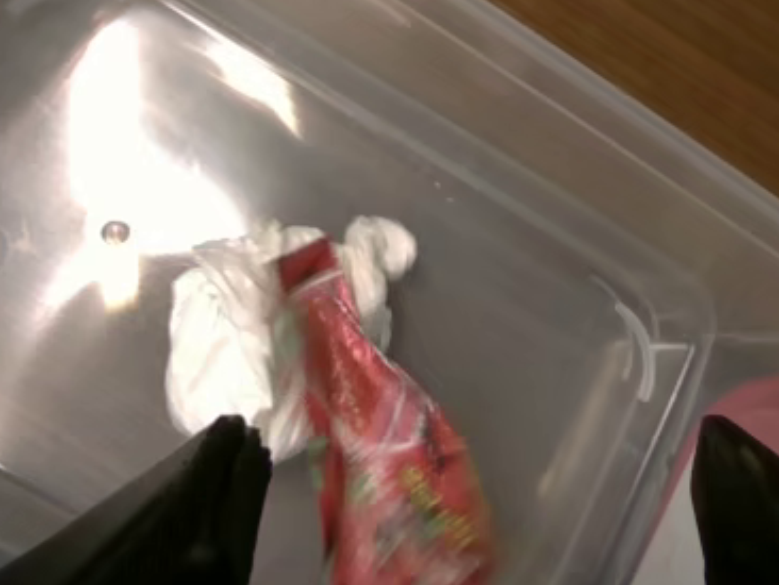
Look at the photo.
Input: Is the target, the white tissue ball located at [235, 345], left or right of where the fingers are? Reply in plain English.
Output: The white tissue ball located at [235, 345] is positioned to the gripper's left.
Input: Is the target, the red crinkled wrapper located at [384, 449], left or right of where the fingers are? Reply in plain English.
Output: The red crinkled wrapper located at [384, 449] is positioned to the gripper's left.
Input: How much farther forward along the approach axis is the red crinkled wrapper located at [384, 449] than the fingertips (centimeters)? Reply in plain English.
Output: Depth-wise, along the approach, the red crinkled wrapper located at [384, 449] lies in front of the fingers by 7.5 cm.
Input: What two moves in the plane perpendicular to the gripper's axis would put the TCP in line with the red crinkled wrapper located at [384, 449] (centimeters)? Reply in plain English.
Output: To line the gripper up with the red crinkled wrapper located at [384, 449] in its own frame, it should move 2.7 cm left and 7.5 cm down.
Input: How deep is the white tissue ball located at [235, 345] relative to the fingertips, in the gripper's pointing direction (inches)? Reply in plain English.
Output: Ignoring sideways offset, the white tissue ball located at [235, 345] is ahead of the fingertips along the gripper's axis by 3.9 in.
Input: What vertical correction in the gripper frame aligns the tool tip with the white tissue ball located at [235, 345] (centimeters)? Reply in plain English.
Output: The up/down offset of the white tissue ball located at [235, 345] from the tool axis, in the gripper frame, is 5.8 cm down.
